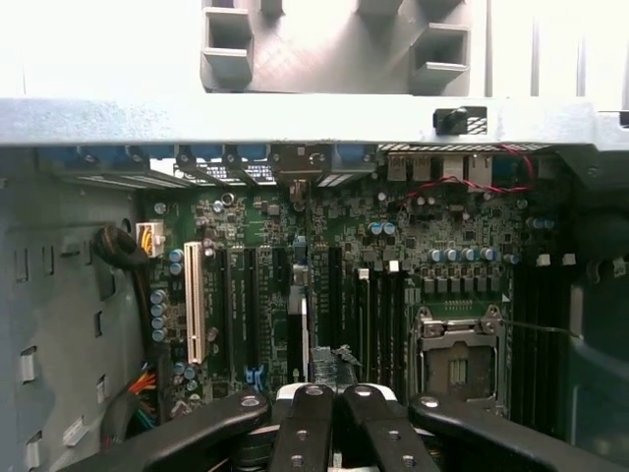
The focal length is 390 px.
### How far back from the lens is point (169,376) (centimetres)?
around 27.7 centimetres

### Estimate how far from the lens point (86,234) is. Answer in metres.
around 0.212 metres

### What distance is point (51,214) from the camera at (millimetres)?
around 180 millimetres

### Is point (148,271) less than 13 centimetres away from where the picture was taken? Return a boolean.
false

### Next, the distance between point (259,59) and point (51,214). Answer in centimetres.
around 18.6 centimetres

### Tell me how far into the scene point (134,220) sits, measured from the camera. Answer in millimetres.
around 271 millimetres

